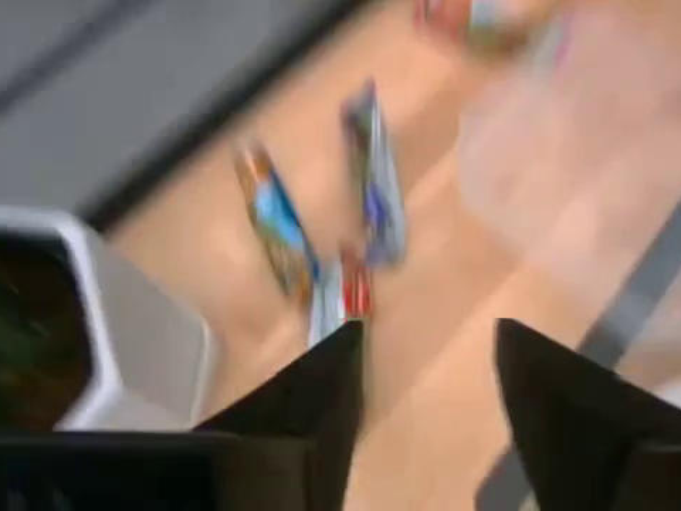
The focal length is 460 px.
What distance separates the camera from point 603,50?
0.366m

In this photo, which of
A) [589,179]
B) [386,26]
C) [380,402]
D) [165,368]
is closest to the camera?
[165,368]

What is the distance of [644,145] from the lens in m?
0.335

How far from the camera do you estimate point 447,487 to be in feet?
0.914

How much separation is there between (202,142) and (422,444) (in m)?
0.277

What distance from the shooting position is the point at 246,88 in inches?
14.67

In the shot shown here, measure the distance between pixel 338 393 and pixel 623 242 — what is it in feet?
1.037

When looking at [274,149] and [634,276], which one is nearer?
[634,276]

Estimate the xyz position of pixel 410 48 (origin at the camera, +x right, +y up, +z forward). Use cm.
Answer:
(6.0, 17.4, 38.4)

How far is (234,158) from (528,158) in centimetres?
22.8

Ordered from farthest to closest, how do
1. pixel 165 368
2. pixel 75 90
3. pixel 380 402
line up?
pixel 75 90 → pixel 380 402 → pixel 165 368

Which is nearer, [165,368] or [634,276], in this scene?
[165,368]

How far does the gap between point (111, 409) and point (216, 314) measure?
0.478 feet

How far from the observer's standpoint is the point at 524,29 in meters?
0.372

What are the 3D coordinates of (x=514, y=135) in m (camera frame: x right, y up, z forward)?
(0.136, 0.094, 0.350)

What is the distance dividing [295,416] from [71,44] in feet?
5.817

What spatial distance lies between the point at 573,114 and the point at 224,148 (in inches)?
10.93

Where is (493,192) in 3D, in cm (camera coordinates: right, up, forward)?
(11.4, 4.7, 33.7)

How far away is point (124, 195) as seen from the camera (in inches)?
13.97

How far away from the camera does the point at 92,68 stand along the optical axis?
144.6 cm

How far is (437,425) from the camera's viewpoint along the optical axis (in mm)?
291

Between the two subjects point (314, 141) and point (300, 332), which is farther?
point (314, 141)

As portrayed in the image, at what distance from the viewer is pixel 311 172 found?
1.170 feet
